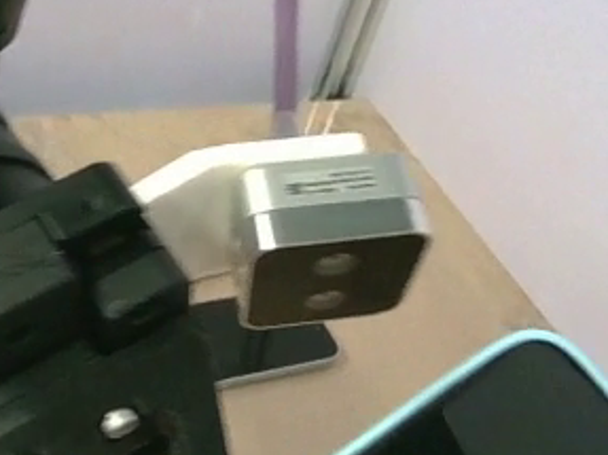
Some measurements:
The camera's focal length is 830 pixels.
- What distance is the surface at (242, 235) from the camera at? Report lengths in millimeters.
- The surface at (242, 235) sits about 191 mm away.
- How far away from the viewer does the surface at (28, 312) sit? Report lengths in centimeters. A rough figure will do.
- Close to 15 cm.
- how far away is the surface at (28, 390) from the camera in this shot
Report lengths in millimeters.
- The depth is 155 mm.
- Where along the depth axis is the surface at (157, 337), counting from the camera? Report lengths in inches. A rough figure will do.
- 7 in.
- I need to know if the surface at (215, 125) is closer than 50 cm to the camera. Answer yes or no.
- no
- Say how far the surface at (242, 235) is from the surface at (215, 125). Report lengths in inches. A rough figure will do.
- Approximately 23 in.
